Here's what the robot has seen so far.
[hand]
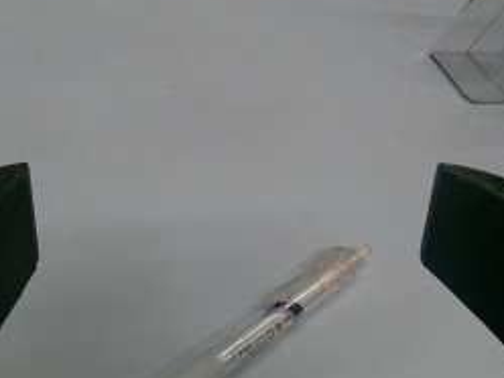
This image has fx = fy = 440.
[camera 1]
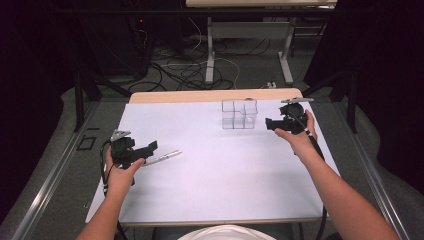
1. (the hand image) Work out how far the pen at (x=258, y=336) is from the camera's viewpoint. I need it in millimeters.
175 millimeters.
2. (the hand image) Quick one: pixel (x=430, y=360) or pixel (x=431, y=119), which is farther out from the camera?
My answer is pixel (x=431, y=119).
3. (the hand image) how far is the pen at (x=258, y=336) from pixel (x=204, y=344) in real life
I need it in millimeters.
About 22 millimeters, straight-line.
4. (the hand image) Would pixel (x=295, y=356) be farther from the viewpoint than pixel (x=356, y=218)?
No.
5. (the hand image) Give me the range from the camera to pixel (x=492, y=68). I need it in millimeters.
350 millimeters, roughly.
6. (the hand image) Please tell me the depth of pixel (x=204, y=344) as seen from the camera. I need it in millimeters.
Its depth is about 174 millimeters.
